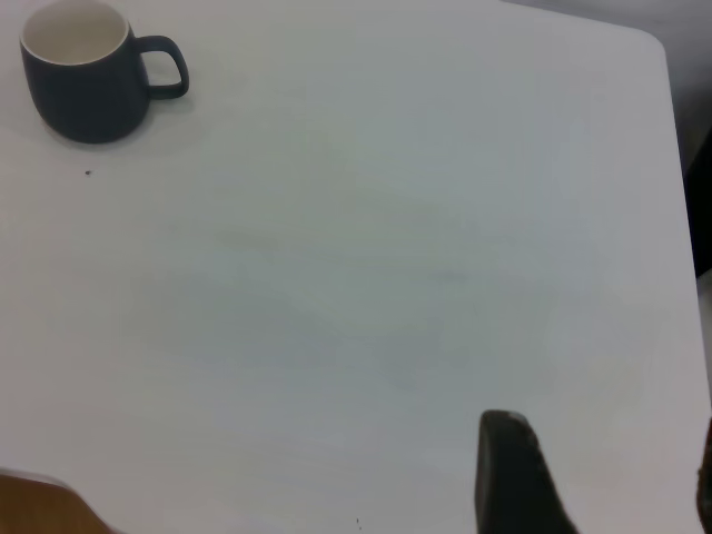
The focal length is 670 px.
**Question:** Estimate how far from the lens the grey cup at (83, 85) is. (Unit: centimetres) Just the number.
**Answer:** 50.8

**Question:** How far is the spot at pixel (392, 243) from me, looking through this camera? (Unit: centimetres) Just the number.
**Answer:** 54.5

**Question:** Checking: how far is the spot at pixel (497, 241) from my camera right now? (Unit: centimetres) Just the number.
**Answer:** 55.5

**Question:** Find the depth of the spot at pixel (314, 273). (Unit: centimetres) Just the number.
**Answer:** 52.3

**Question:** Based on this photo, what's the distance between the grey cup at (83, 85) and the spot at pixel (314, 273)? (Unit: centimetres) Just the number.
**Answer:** 22.1

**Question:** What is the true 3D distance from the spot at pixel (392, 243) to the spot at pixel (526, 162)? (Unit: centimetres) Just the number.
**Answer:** 15.3

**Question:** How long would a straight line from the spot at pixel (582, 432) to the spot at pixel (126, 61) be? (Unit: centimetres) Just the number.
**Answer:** 43.3

